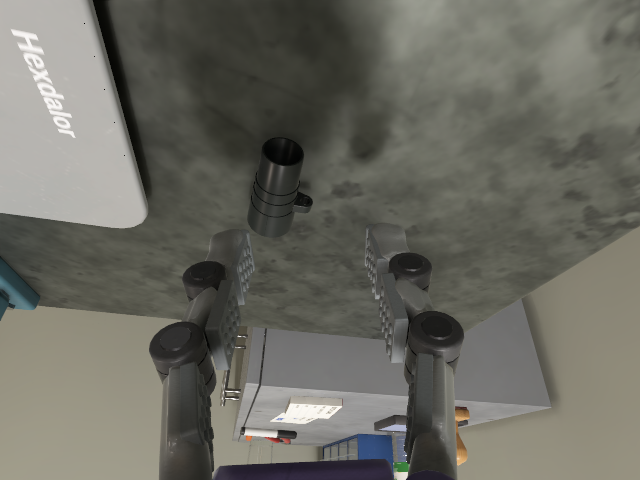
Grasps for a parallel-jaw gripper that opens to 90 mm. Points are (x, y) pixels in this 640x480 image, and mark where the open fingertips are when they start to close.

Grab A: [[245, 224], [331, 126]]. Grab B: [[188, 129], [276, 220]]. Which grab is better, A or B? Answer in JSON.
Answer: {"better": "A", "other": "slips"}

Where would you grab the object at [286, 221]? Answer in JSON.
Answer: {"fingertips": [[230, 170], [335, 192]]}

